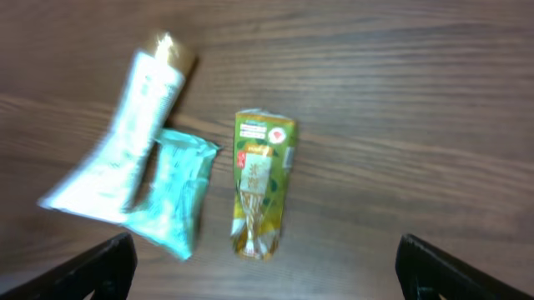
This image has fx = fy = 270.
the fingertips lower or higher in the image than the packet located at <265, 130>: Lower
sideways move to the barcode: Right 0.8 in
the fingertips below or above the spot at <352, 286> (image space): Above
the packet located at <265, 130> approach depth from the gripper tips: 6.1 in
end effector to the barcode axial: 6.0 in
